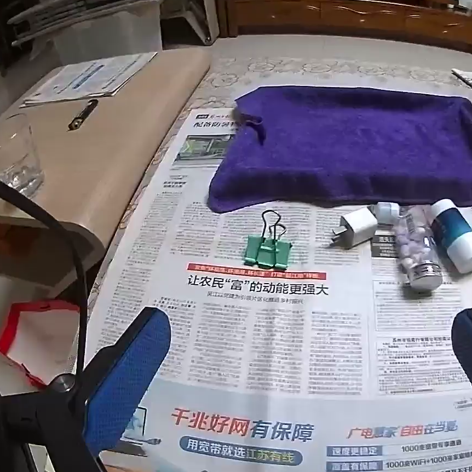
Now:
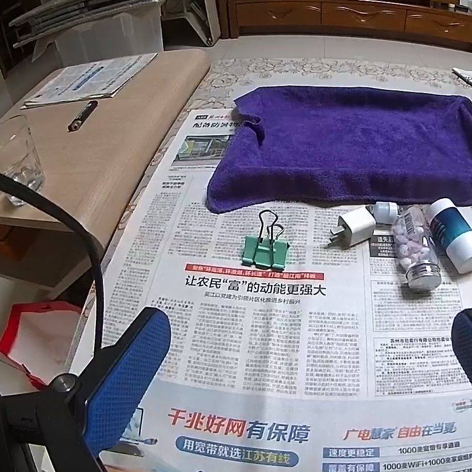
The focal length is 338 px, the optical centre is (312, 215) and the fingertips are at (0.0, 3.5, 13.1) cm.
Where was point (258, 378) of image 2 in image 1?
[261, 378]
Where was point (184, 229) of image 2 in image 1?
[186, 228]
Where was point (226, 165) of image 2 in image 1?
[228, 164]
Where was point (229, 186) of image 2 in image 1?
[231, 186]
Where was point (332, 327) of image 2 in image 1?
[334, 327]
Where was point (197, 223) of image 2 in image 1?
[200, 223]
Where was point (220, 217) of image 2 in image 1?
[222, 216]
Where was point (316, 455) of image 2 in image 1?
[320, 453]
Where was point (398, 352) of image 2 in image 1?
[400, 352]
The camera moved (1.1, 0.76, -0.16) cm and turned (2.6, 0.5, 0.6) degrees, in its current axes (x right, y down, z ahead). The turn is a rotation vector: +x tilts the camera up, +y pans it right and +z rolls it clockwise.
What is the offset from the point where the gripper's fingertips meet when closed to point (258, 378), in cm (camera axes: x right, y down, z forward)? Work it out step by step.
In image 1: (261, 378)
Lens distortion: too large to triangulate
Depth by eye: about 24.2 cm
Right of the camera: about -4.3 cm
Down from the camera: about 12.9 cm
From the fingertips = (right, down, depth) - fingertips = (-4.3, 12.9, 24.2) - (0.0, 3.5, 13.1) = (-4.3, 9.4, 11.1) cm
Between the fingers? no
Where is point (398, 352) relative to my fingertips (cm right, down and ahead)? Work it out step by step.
In image 1: (400, 352)
Lens distortion: too large to triangulate
Depth by eye: about 25.9 cm
Right of the camera: about 7.2 cm
Down from the camera: about 11.5 cm
From the fingertips = (right, down, depth) - fingertips = (7.2, 11.5, 25.9) - (0.0, 3.5, 13.1) = (7.2, 8.0, 12.8) cm
Between the fingers? no
